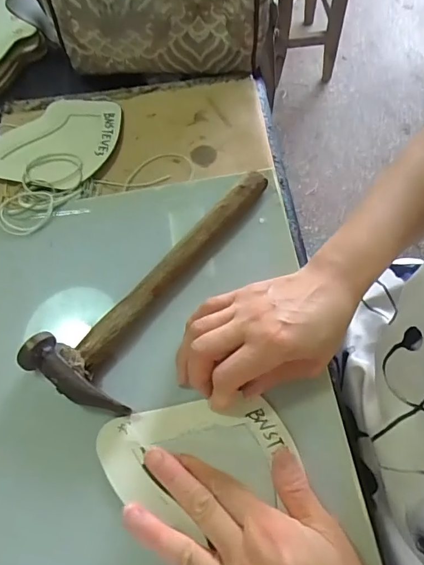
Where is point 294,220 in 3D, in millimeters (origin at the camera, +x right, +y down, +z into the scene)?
(84, -63, 435)

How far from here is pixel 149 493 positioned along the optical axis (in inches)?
12.15

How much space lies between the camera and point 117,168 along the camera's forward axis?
1.473ft

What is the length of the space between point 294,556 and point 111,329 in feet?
0.625

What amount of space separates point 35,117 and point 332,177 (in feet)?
3.527

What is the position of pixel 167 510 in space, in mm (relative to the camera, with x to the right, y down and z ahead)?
(-29, 151, 305)

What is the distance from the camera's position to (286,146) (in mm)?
1420

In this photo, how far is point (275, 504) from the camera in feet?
0.967

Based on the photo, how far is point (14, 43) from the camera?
0.521 meters

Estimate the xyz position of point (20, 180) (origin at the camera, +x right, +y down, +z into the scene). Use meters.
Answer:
(-0.191, -0.103, 0.440)

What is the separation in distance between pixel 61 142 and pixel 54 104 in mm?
63

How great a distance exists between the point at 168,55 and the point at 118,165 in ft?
0.471

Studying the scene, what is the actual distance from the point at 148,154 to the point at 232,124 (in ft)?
0.320

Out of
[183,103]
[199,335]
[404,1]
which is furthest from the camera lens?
[404,1]

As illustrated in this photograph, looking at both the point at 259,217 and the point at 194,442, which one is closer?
the point at 194,442

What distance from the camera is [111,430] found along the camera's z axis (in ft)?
1.068

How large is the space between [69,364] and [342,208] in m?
1.167

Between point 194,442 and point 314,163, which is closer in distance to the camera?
point 194,442

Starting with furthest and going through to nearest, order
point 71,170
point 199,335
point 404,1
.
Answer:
point 404,1 > point 71,170 > point 199,335

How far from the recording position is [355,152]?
1.404m

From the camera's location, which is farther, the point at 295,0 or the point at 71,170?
the point at 295,0

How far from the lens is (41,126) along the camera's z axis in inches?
18.72

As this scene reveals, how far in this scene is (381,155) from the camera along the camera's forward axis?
139.7 cm
